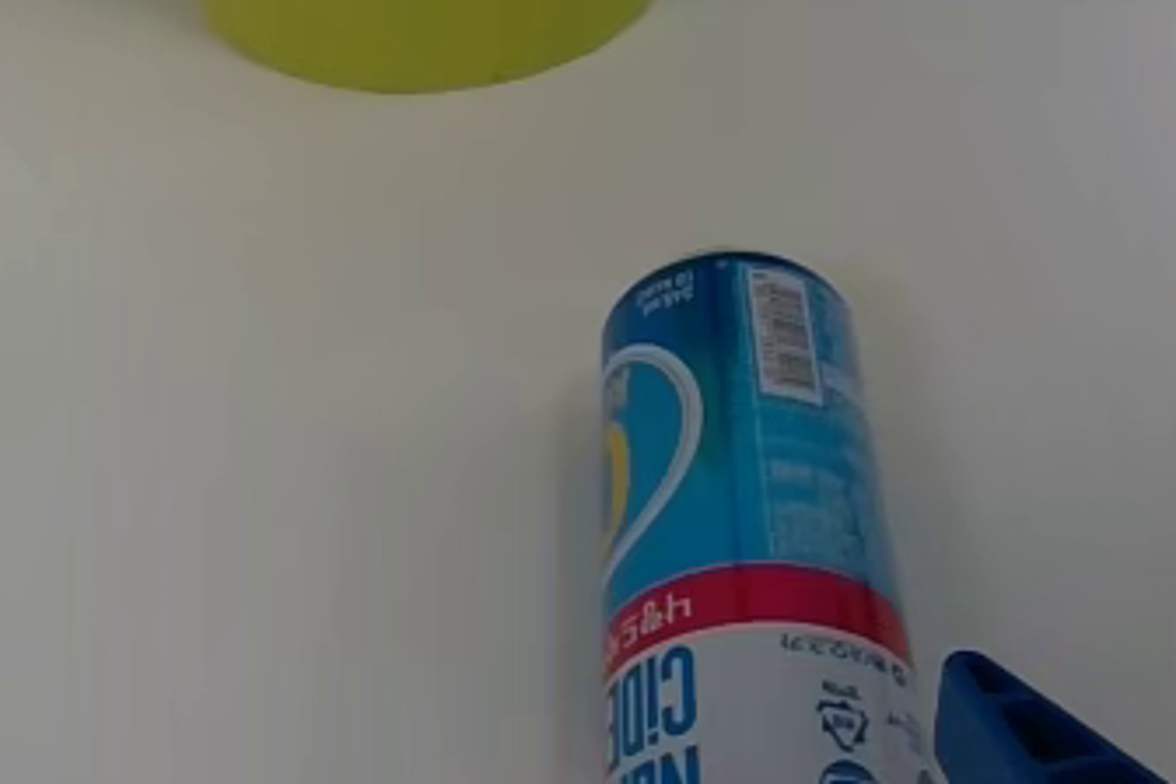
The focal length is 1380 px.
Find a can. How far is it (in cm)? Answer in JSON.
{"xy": [768, 778], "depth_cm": 20.1}
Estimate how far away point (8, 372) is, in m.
0.342
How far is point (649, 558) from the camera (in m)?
0.239
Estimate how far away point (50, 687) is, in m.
0.276
